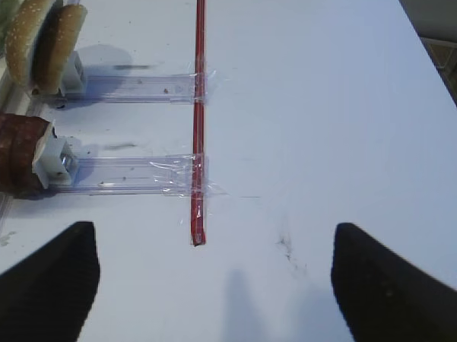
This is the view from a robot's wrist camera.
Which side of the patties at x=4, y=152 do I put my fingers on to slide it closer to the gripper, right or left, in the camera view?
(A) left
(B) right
A
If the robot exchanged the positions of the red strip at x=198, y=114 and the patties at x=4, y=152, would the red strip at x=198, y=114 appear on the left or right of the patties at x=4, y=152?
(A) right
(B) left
B
